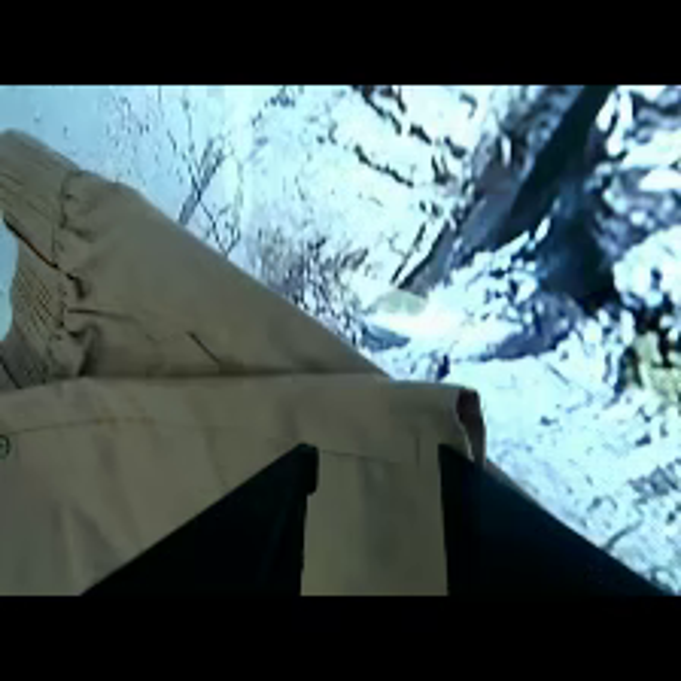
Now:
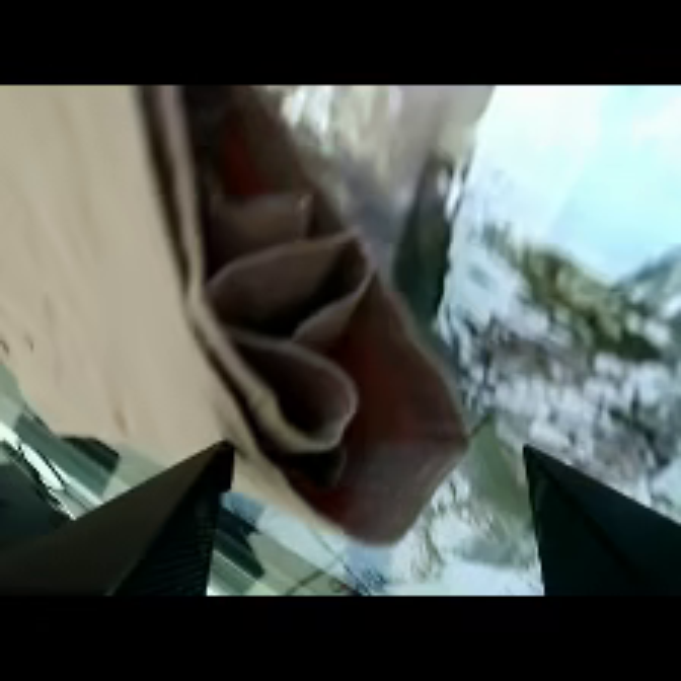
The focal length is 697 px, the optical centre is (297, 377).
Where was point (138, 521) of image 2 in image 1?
on the gripper
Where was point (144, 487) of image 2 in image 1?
on the gripper
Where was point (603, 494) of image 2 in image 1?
on the gripper
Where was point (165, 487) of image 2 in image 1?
on the gripper
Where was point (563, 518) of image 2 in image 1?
on the gripper
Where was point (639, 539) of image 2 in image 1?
on the gripper
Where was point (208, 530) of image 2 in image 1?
on the gripper
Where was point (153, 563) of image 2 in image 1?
on the gripper
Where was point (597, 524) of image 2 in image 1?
on the gripper
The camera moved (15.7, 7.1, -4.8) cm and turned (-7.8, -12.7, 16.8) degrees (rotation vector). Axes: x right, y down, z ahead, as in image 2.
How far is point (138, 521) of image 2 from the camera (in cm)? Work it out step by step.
Same point in image 1: it moves with the camera, so can't triangulate
Estimated depth: about 12.2 cm
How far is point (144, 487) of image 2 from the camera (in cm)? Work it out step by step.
Same point in image 1: it moves with the camera, so can't triangulate
Estimated depth: about 13.7 cm
